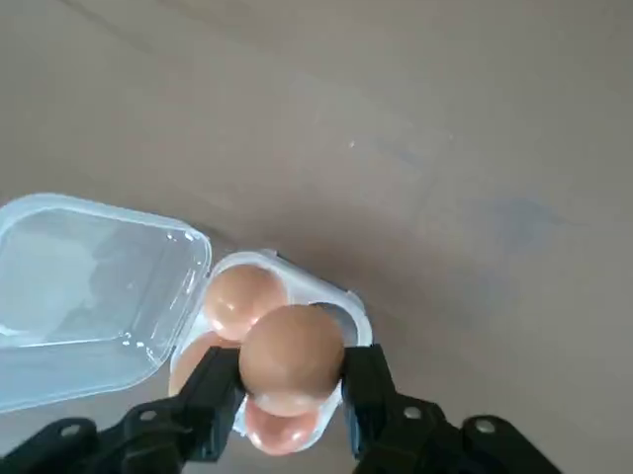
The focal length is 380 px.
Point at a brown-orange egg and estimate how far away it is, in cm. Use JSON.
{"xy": [275, 434], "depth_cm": 20.9}
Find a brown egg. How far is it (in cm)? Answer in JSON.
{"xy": [291, 353], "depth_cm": 12.3}
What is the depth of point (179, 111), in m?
0.25
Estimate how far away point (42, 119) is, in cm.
25.9
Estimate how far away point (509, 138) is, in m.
0.23
